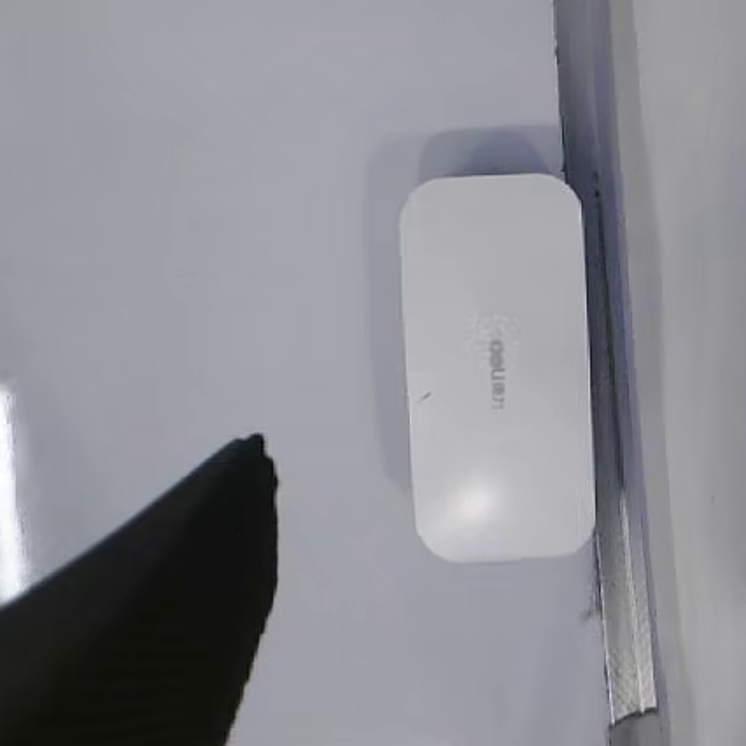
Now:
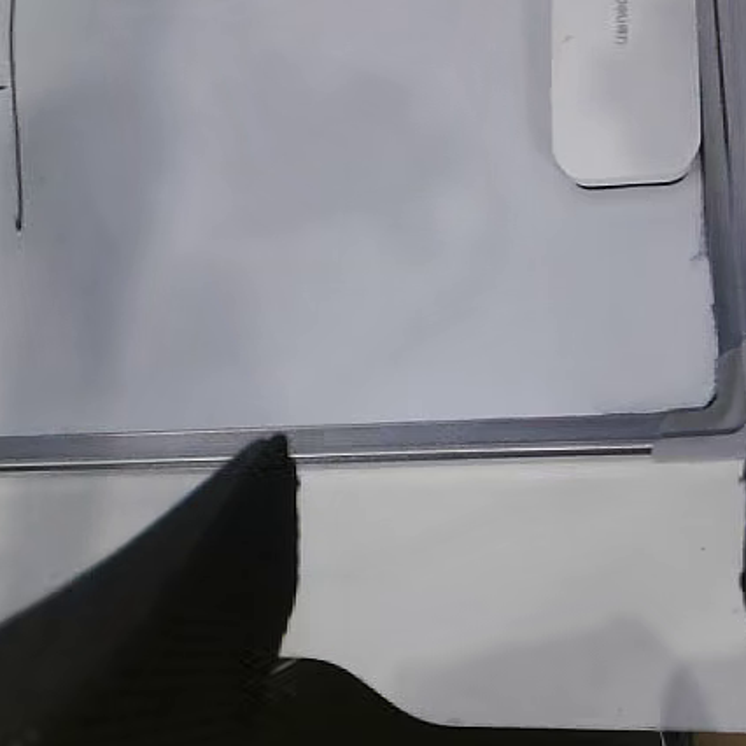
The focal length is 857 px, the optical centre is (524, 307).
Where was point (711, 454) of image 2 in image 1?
out of view
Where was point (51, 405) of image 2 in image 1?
out of view
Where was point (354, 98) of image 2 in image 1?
[151, 405]
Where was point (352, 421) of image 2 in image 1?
out of view
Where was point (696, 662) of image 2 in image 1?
out of view
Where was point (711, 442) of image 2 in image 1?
out of view
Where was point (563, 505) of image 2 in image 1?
out of view
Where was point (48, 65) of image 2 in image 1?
out of view
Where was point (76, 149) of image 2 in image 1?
out of view
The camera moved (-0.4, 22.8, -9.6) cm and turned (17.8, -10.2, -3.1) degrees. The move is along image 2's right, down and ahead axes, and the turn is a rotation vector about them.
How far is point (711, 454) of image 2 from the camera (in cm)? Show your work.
Match in image 1: out of view, so can't triangulate
Depth by eye ≈ 32.7 cm
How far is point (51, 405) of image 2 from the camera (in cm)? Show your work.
Match in image 1: out of view, so can't triangulate
Depth by eye ≈ 40.0 cm
